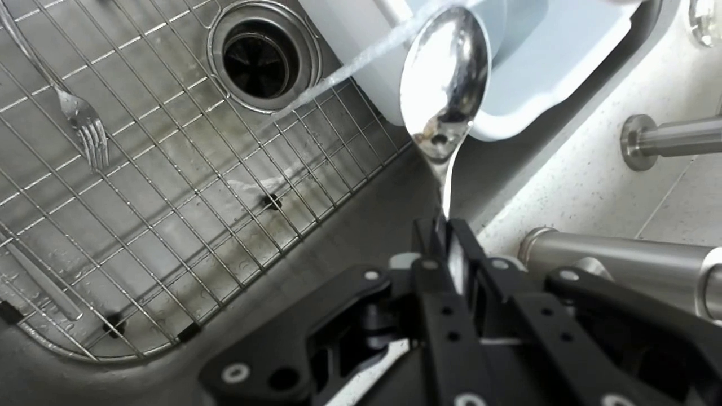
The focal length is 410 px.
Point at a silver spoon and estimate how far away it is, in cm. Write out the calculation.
Location: (445, 78)
Endpoints: (400, 96), (473, 118)
Span in pixels = sqrt((473 - 400)**2 + (118 - 96)**2) = 76 px
Actual span ~ 3.0 cm
Distance from the camera = focal length * actual span / span in pixels = 410 * 3.0 / 76 = 16.2 cm
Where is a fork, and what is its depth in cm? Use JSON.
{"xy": [84, 123], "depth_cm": 36.9}
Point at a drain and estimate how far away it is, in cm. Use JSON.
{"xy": [257, 62], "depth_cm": 46.1}
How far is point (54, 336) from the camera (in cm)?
36.0
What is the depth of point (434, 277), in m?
0.121
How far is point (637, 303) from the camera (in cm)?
10.8
